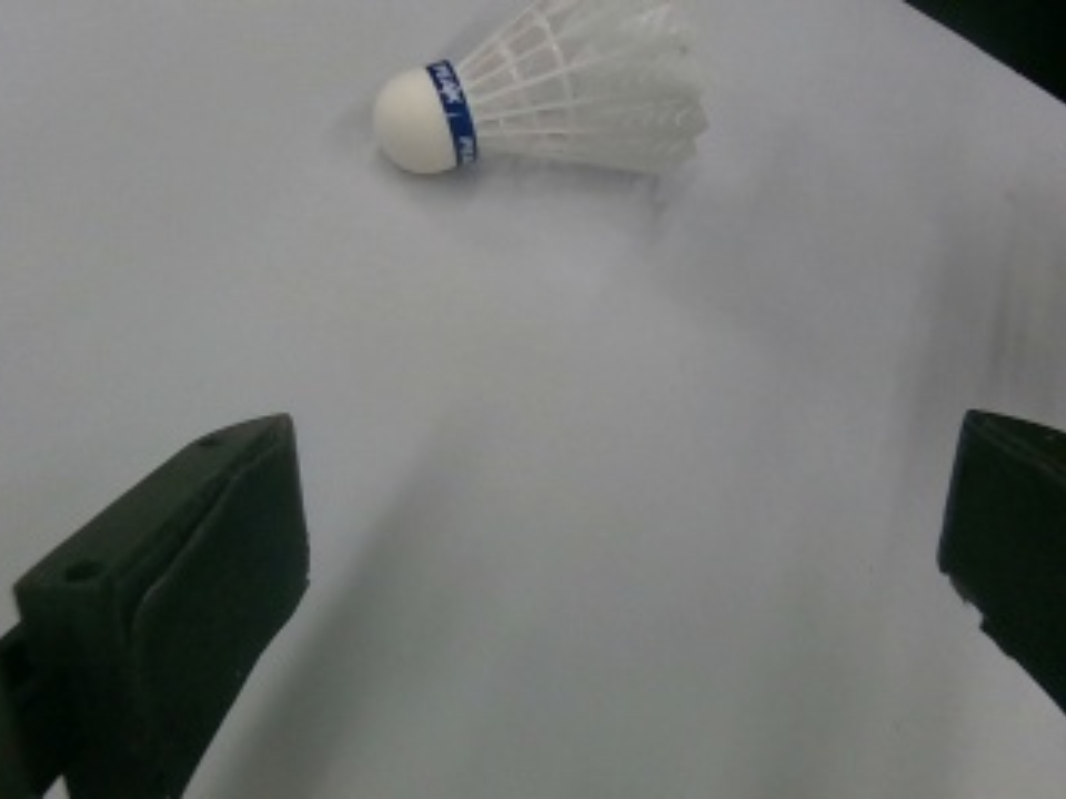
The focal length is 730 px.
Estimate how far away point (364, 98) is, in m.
0.203
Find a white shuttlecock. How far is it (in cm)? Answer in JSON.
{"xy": [577, 91], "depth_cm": 17.9}
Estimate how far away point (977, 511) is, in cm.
7.7
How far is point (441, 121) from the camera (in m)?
0.179
